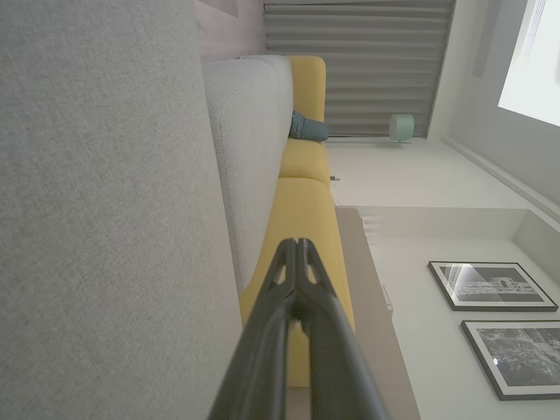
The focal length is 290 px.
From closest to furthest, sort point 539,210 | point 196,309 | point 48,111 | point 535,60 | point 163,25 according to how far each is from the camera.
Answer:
point 48,111
point 163,25
point 196,309
point 539,210
point 535,60

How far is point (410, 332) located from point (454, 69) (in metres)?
3.313

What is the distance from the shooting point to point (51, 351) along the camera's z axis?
0.146 metres

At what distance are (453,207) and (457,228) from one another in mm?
204

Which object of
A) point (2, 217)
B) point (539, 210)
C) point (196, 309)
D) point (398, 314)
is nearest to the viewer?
point (2, 217)

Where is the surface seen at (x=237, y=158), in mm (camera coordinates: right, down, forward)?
(-94, -114, 653)

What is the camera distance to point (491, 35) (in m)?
2.911

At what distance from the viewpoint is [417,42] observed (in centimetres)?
328.4

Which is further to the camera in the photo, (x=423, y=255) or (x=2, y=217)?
(x=423, y=255)

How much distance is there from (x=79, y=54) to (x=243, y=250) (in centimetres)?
62.1

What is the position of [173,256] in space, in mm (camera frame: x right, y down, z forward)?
(-99, 44, 269)

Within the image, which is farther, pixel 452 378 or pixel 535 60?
pixel 535 60

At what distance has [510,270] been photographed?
1.792 m

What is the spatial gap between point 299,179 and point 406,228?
100.5 cm

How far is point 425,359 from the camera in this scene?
1299mm

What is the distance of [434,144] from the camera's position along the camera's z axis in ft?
11.559

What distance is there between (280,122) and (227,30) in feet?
2.588

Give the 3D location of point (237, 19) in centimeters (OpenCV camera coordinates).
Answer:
(-29.7, -134.5, 205.6)

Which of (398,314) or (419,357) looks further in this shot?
(398,314)

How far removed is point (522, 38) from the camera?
7.950 ft

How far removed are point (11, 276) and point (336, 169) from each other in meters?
2.738

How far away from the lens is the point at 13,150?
12.9cm

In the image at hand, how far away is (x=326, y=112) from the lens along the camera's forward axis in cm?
371.3
